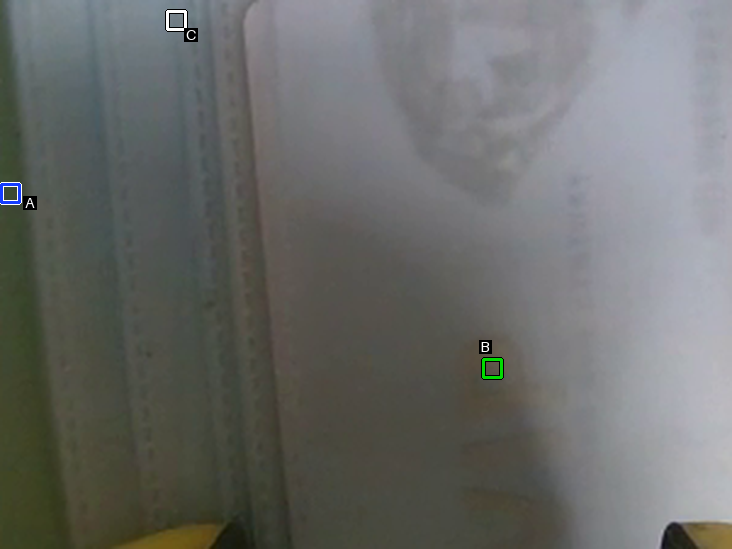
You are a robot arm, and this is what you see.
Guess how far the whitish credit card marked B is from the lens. Looks like 9.9 cm.
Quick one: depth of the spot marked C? It's about 9.1 cm away.
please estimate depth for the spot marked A 9.3 cm, roughly.
